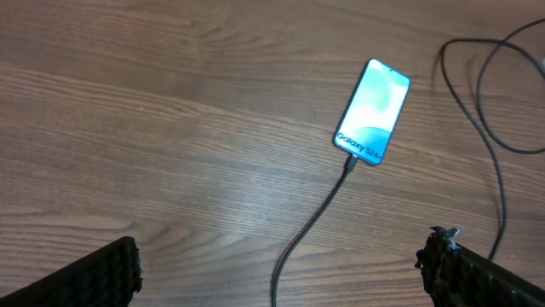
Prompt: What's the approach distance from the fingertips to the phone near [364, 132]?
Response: It's 297 mm.

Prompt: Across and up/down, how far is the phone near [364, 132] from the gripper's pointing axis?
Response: Go 129 mm to the right and 74 mm down.

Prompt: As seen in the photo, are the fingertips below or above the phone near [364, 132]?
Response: The fingertips appear below the phone near [364, 132] in the photo.

